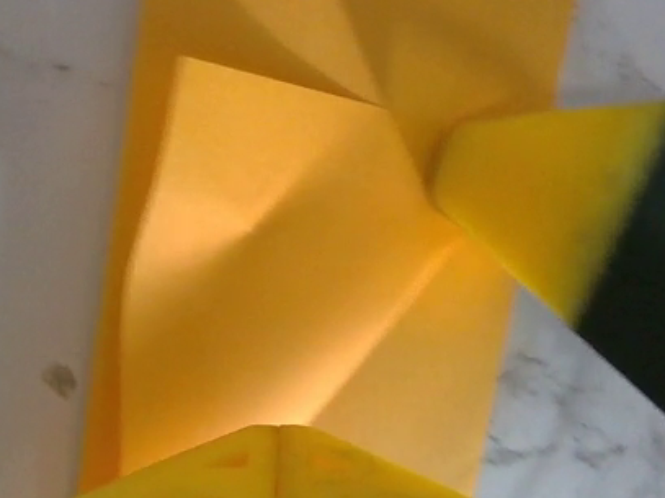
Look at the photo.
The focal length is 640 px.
Which has the larger distance to the camera, the spot at (598,167) or the spot at (589,493)? Answer: That would be the spot at (589,493).
Need depth of the spot at (464,391) from the camera. [metres] Answer: 0.145 m, roughly.
For this image, determine the depth of the spot at (221,195). [metres] Answer: That's 0.095 m.
I'm trying to figure out if the spot at (373,266) or the spot at (159,312) is closer to the camera. Which? Answer: The spot at (159,312), I think.
The spot at (582,168) is how far from the camera in metres? Answer: 0.100 m.
